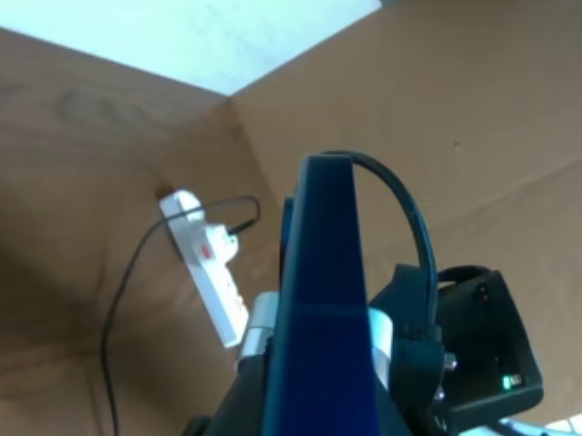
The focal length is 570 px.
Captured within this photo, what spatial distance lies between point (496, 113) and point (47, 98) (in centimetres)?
70.7

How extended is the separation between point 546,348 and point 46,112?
859mm

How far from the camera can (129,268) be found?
24.21 inches

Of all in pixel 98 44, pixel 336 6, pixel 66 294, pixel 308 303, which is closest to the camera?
pixel 308 303

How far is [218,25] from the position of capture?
80.6 cm

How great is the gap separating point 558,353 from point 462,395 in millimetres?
824

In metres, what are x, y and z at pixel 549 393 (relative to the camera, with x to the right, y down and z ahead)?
(0.449, 0.304, 0.974)

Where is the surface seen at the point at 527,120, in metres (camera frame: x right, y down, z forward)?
(0.403, -0.165, 0.938)

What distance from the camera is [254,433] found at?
0.228 feet

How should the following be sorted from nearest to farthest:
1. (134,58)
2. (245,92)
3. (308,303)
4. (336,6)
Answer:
(308,303) → (134,58) → (336,6) → (245,92)

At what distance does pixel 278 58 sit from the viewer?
1.06 metres

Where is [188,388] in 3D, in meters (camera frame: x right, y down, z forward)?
(-0.108, 0.181, 0.617)

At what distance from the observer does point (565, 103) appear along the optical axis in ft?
3.00

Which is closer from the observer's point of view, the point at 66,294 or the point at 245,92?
the point at 66,294

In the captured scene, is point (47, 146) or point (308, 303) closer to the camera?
point (308, 303)

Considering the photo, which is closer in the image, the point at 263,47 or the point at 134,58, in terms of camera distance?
the point at 134,58

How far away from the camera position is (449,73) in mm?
973

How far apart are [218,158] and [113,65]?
24.9 centimetres

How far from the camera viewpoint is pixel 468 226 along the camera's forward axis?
990 mm

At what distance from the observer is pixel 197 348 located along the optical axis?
663 millimetres

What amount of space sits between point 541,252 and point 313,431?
38.74 inches

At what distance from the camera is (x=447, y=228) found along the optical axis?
39.45 inches
